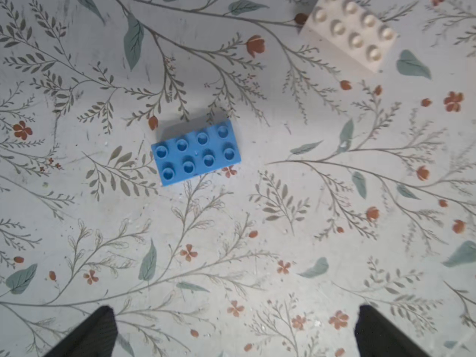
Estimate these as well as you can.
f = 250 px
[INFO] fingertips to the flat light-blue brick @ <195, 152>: 12.2 cm.
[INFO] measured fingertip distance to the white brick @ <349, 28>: 19.8 cm.
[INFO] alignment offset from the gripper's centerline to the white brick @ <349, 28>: 8.6 cm to the right, then 9.5 cm up.
